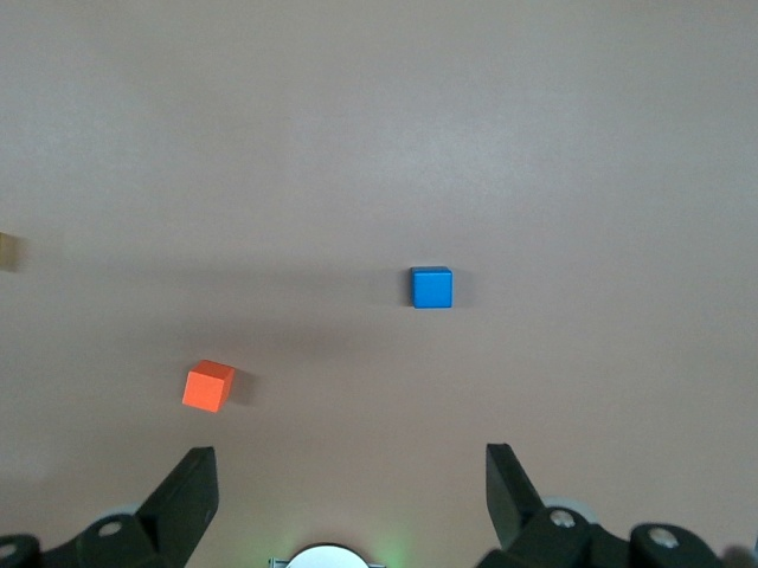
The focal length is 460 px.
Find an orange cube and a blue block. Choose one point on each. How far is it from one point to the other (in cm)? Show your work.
Orange cube: pixel (209, 381), depth ≈ 62.0 cm
Blue block: pixel (430, 281), depth ≈ 59.6 cm
Offset in the image plane ≈ 32.7 cm
Depth offset = 62.0 - 59.6 = 2.4 cm
Total distance = √(offset in the image plane² + depth offset²) = √(32.7² + 2.4²) = 32.8 cm
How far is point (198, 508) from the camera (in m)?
0.134
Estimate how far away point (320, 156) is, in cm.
61.5
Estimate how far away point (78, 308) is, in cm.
64.9
